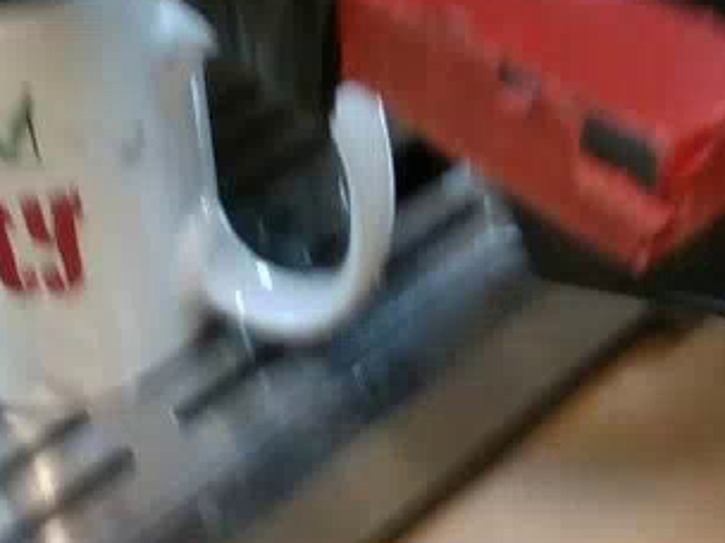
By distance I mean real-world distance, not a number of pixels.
Operator: How far is point <356, 196> located from point <537, 439>?
Robot: 11.6 cm
Operator: What's the distance from my viewpoint to point <361, 358>?
Robot: 32.2 cm
Operator: Is point <356, 196> located more distant from the camera compared to point <444, 353>?
Robot: no
